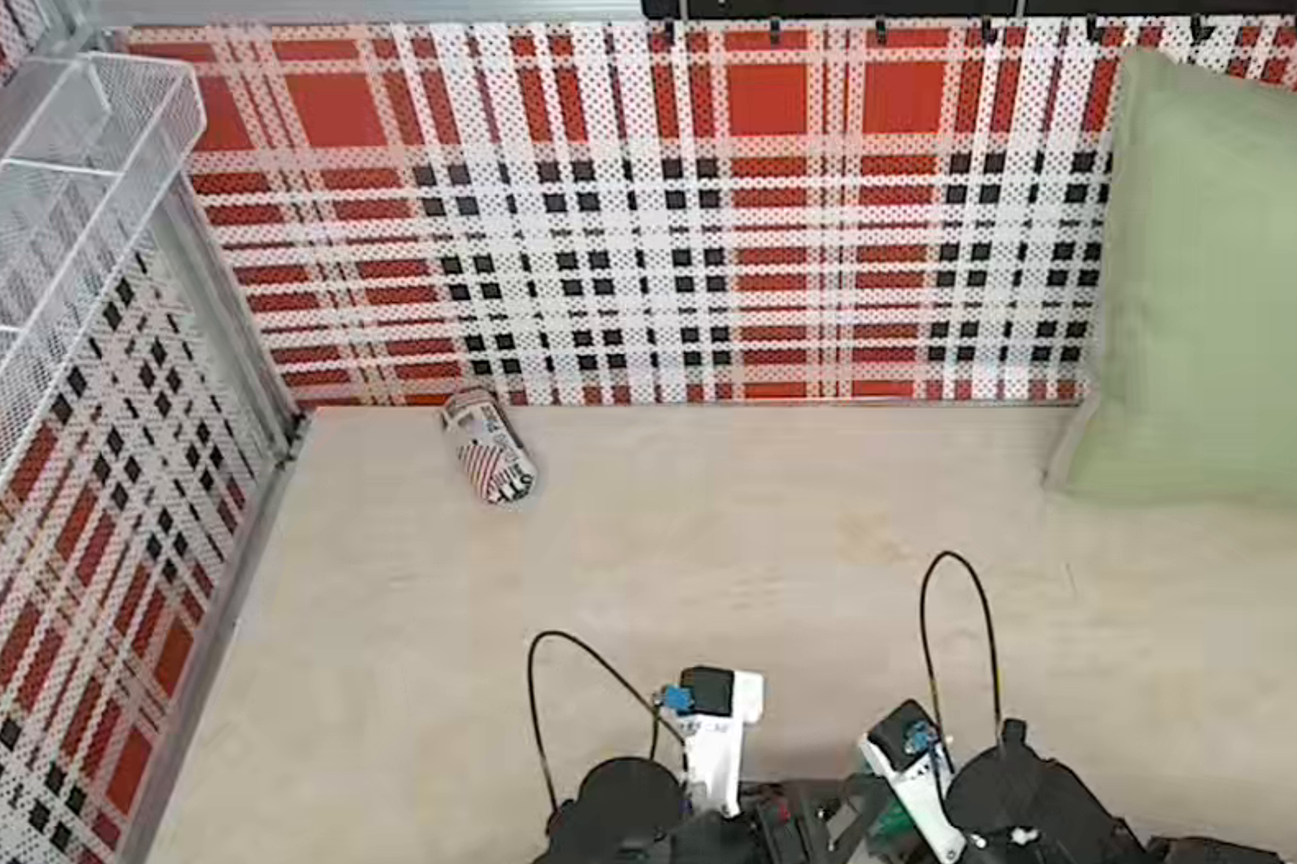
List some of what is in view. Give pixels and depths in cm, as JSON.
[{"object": "metal can", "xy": [481, 430], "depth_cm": 118.5}]
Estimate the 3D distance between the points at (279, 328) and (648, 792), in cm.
77.7
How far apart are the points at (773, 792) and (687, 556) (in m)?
0.44
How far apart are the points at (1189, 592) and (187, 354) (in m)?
0.95
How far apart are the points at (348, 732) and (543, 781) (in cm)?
45.3
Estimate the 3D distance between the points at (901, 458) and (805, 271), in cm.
20.7
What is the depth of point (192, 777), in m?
0.99
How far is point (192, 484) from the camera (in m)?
1.14
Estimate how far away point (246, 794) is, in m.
0.98
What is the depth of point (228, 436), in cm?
120.3
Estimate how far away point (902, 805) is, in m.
0.71
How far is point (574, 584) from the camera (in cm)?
110.0
